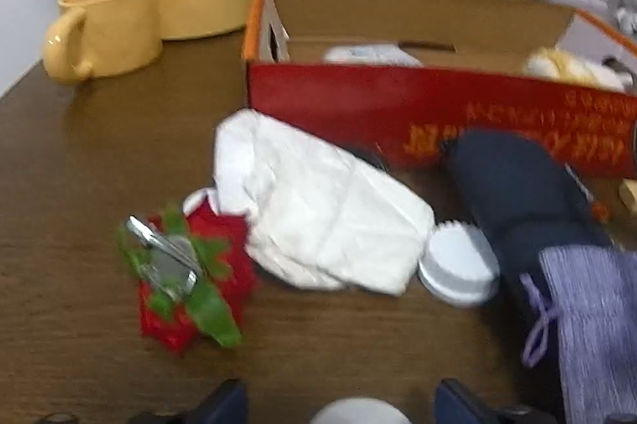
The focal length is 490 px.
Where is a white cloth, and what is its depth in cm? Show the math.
Pixel: (330, 222)
Opposite edges: (214, 171), (417, 261)
Size in pixels = sqrt((417 - 214)**2 + (261 - 171)**2) = 222 px
Actual size ~ 10.3 cm
Distance = focal length * actual size / size in pixels = 490 * 10.3 / 222 = 22.7 cm
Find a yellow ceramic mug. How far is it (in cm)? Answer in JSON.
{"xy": [106, 28], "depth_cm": 34.9}
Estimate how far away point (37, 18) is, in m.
0.623
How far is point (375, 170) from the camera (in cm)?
24.3
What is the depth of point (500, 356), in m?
0.200
